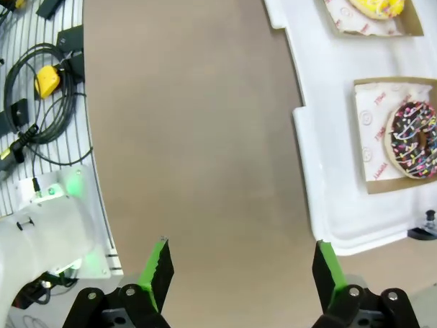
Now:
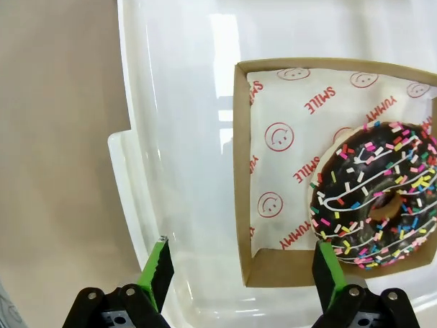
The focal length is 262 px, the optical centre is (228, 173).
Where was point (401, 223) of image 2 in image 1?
[430, 145]
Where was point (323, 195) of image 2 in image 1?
[396, 134]
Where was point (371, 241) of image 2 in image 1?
[421, 155]
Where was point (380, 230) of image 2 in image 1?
[422, 150]
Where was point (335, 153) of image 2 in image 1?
[395, 115]
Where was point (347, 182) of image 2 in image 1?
[404, 125]
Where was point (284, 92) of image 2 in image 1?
[365, 95]
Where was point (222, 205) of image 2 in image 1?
[346, 154]
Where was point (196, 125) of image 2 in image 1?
[330, 113]
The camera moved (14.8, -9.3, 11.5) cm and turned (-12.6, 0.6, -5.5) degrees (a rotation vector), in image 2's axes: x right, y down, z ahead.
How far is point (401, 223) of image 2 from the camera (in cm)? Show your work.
Match in image 1: (430, 145)
Lens distortion: too large to triangulate
Depth by eye ≈ 12.9 cm
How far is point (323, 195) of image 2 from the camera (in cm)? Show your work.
Match in image 1: (396, 134)
Lens distortion: too large to triangulate
Depth by eye ≈ 13.0 cm
